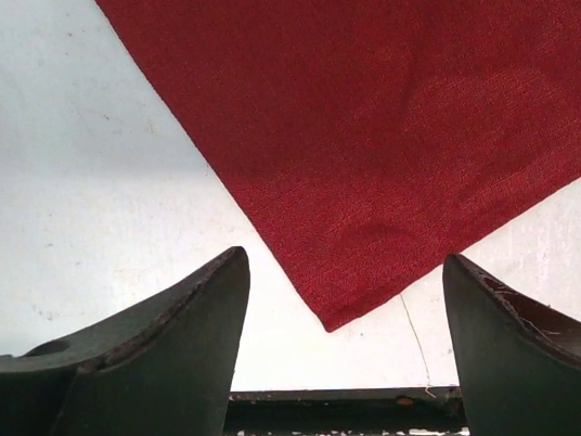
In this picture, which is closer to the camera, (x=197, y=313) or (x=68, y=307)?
(x=197, y=313)

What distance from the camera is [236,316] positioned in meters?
0.142

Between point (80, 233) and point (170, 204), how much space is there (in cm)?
4.6

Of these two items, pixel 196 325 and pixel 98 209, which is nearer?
pixel 196 325

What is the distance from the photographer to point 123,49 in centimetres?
20.9

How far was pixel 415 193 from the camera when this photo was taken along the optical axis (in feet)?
0.705

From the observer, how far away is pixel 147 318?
0.097 m

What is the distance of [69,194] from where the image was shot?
0.230 metres

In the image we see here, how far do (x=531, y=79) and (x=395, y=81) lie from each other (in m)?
0.061

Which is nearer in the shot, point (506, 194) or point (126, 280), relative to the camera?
point (506, 194)

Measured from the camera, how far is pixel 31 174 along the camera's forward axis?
0.228 meters

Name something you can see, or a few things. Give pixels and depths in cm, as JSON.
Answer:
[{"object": "napkin", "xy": [449, 90], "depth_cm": 20.1}]

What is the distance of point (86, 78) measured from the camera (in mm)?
214

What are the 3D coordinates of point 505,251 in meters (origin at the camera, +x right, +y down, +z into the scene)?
(0.107, 0.017, 0.220)

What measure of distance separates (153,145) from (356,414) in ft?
0.571

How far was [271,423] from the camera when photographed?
0.258 meters

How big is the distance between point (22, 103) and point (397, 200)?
17.4 centimetres

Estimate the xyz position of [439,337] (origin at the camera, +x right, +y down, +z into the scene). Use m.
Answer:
(0.078, 0.063, 0.236)
